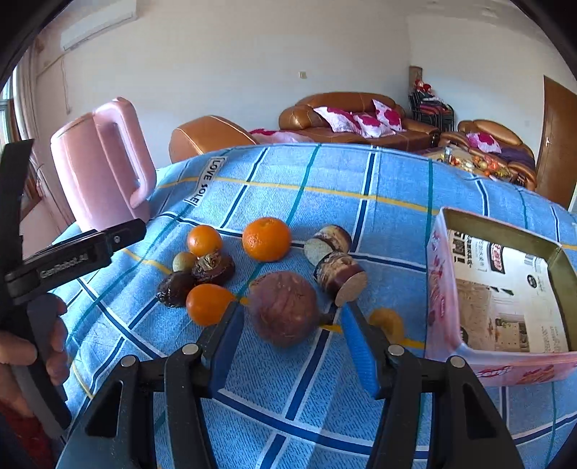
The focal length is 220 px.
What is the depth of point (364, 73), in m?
2.297
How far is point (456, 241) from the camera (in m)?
0.185
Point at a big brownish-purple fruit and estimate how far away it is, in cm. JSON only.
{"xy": [283, 308], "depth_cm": 12.2}
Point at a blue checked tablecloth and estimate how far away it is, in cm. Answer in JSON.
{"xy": [288, 389], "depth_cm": 11.4}
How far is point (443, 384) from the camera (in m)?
0.051
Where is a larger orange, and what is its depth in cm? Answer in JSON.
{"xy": [265, 239], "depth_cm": 19.4}
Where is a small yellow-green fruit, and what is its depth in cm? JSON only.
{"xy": [184, 260], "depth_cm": 19.7}
